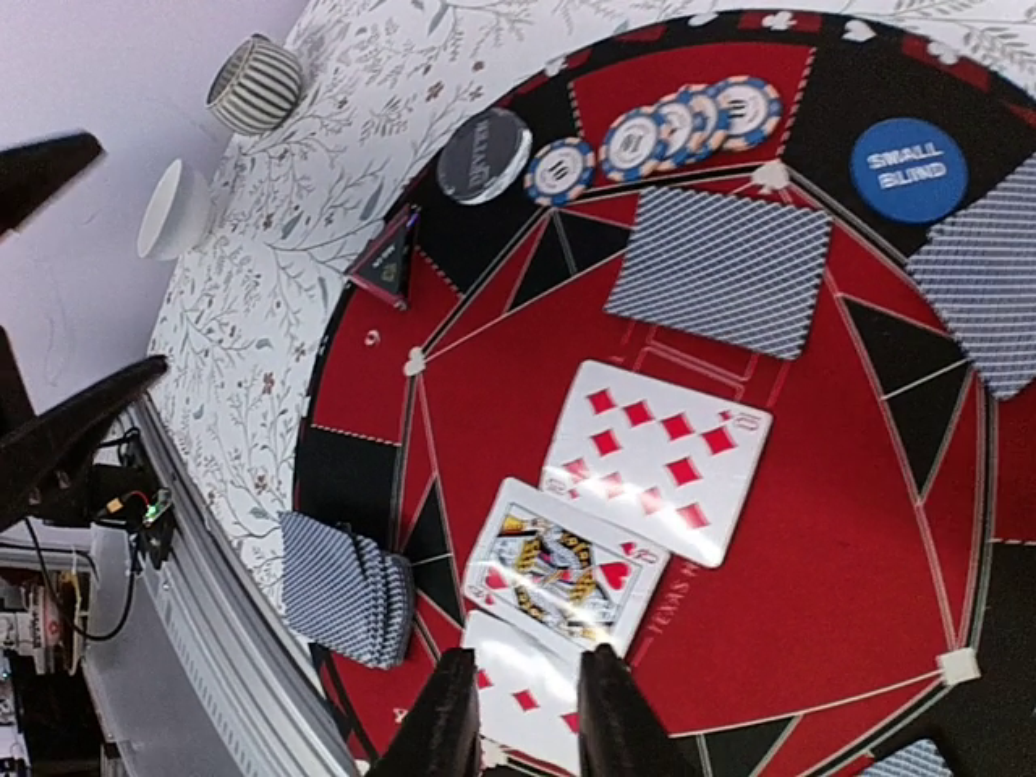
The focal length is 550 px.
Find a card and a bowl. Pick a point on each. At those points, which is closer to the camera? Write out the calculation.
Card: pixel (649, 454), depth ≈ 21.0 cm
Bowl: pixel (178, 217), depth ≈ 49.0 cm
Compare the depths: 21.0 < 49.0
Closer: card
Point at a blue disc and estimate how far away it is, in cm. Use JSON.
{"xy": [908, 165], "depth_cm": 16.6}
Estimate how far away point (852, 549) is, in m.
0.163
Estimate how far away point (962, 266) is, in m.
0.150
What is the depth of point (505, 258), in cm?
27.6
